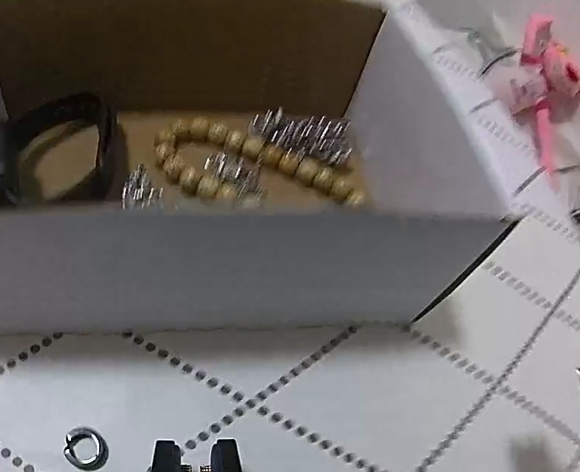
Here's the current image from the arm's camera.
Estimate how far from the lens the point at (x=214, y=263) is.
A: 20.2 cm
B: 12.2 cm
B
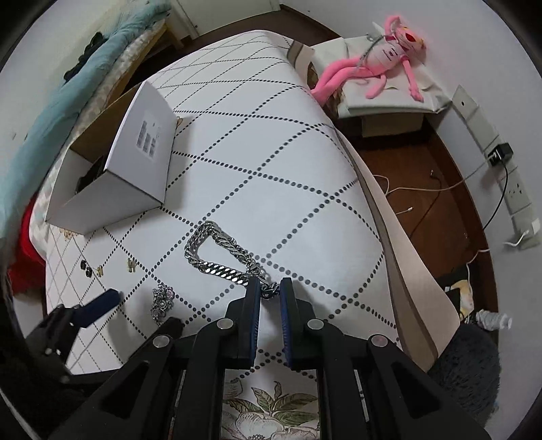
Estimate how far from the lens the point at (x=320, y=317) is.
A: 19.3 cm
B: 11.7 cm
B
